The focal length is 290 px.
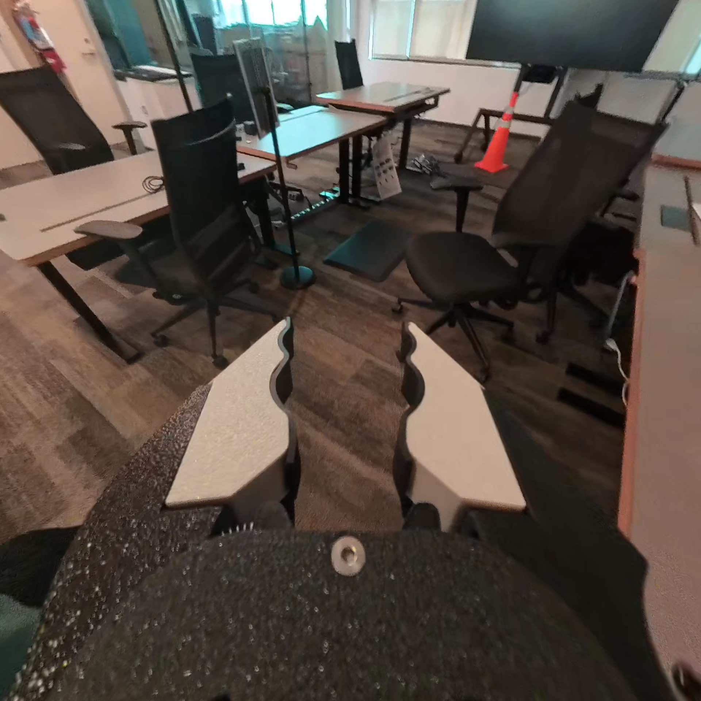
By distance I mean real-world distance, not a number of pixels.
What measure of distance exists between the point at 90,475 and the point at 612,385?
234.4 cm

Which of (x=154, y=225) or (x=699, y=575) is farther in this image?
(x=154, y=225)

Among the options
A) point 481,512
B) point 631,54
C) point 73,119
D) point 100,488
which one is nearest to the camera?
point 481,512

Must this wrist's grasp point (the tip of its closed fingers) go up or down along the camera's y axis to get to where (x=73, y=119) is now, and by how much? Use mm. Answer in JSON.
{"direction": "up", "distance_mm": 1480}

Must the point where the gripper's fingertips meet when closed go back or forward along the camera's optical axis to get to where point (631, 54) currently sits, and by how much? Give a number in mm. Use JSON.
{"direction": "forward", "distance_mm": 2504}

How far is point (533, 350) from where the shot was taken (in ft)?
5.240

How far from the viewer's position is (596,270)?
1.421m

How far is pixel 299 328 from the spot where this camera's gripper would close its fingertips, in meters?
1.580

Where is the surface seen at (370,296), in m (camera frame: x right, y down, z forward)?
(0.132, -0.349, 1.909)

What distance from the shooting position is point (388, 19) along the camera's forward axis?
4624 millimetres

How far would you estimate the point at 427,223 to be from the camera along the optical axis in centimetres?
260.4

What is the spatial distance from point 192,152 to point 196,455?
1.206m

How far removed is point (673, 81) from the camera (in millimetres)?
3457

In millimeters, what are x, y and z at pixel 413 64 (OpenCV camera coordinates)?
(1019, -4596, 4732)

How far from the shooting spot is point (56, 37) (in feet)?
10.874

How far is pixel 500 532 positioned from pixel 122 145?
5.929 m

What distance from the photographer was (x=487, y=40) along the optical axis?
3135 millimetres

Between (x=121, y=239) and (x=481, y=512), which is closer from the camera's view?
(x=481, y=512)

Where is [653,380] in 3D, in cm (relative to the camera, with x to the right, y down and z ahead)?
(63.7, 6.3, 61.9)

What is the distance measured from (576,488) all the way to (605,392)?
5.921 ft

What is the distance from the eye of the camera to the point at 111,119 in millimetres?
3971

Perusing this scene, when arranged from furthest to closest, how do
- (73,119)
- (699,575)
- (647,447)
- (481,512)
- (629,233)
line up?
(73,119) > (629,233) > (647,447) > (699,575) > (481,512)

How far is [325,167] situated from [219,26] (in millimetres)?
3778

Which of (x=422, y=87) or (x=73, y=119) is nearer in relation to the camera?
(x=73, y=119)

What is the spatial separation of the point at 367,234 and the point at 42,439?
90.08 inches

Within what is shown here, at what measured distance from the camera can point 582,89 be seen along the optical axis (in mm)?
3631

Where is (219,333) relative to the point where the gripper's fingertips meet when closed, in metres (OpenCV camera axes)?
(-0.742, -0.084, 1.515)
